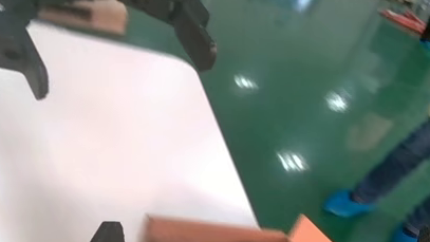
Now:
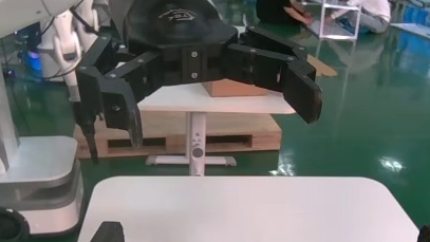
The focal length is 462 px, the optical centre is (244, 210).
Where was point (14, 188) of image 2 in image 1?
out of view
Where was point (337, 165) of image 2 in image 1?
hidden
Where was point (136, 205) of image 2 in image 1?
out of view
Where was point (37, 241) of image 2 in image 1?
out of view
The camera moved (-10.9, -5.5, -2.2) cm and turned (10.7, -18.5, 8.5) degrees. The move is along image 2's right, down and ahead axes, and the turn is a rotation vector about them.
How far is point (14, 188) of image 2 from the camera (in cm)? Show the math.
In image 1: out of view, so can't triangulate
Estimated depth ≈ 177.8 cm
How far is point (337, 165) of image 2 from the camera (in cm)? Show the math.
In image 1: hidden, so can't triangulate
Estimated depth ≈ 259.4 cm
